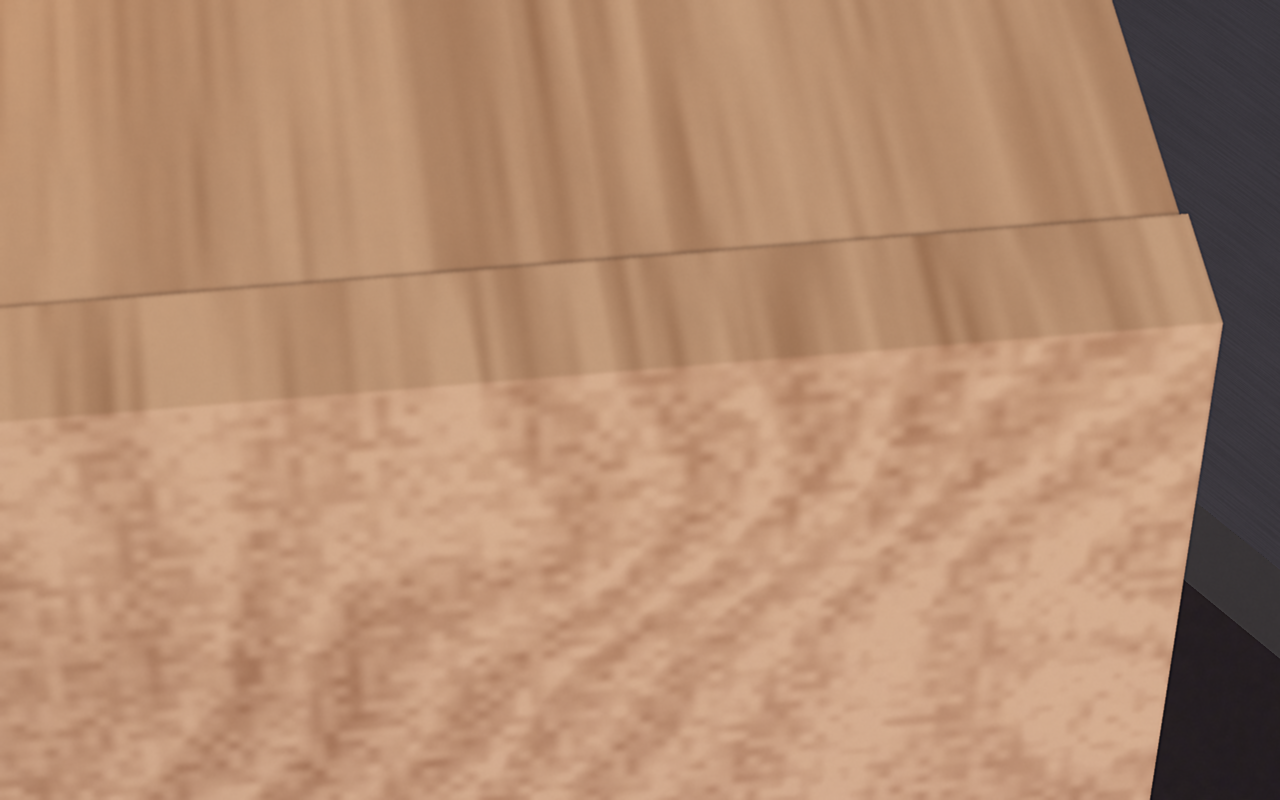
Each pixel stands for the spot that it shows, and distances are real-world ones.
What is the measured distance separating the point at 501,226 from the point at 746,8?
3.2cm

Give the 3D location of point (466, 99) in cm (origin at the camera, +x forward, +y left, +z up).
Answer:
(31.5, 1.4, 2.4)

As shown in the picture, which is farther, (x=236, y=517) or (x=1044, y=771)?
(x=1044, y=771)

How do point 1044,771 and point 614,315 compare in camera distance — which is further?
point 1044,771

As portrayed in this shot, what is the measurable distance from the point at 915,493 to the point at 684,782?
0.120ft

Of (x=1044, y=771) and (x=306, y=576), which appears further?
(x=1044, y=771)

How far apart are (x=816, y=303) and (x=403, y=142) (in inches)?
1.43

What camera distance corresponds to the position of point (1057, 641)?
1.053 ft

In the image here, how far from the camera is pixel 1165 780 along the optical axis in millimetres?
998

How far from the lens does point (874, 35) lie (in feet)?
1.052

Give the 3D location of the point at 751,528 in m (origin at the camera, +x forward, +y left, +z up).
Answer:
(0.307, -0.009, -0.010)

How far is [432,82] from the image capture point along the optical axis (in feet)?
1.037

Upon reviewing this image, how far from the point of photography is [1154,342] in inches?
11.72

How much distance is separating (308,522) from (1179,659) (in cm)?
68.7

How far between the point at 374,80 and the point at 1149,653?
77mm

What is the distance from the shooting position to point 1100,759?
332 millimetres

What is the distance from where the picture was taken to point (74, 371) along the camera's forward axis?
0.961 feet

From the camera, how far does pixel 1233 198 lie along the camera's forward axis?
88.61 inches

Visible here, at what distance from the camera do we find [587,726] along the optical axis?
1.054 ft

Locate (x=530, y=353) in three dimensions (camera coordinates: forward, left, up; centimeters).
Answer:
(29.4, 0.8, 0.3)

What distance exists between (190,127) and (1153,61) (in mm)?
2055
